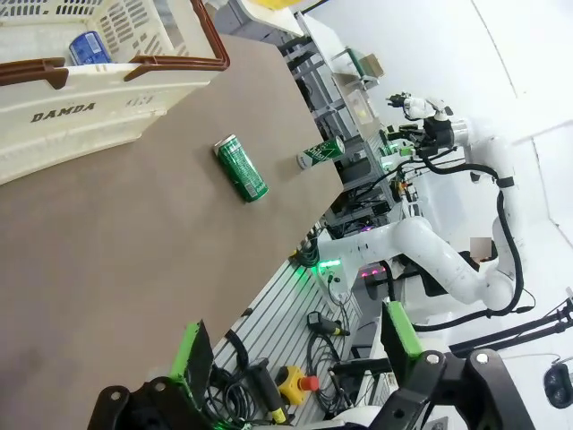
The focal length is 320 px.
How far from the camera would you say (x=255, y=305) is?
0.816 m

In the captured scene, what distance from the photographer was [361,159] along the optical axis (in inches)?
111.37

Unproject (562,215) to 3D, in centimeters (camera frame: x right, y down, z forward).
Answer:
(382.4, -9.3, 321.1)

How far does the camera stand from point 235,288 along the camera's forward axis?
0.607 m

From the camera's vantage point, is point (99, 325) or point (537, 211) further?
point (537, 211)

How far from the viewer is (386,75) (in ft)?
11.331

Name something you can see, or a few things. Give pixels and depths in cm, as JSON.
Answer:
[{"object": "blue can", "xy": [87, 47], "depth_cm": 36.3}]

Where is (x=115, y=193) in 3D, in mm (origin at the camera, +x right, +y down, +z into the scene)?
(-247, -43, 439)

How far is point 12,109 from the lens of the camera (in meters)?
0.166

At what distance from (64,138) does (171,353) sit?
324 mm

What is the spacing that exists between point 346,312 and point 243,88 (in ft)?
2.777

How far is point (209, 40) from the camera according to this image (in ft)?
1.142

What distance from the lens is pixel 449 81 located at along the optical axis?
3.191 meters

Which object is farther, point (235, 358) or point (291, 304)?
point (291, 304)

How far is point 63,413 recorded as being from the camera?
260 mm

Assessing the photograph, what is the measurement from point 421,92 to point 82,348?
3.992 meters

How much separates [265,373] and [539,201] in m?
4.435
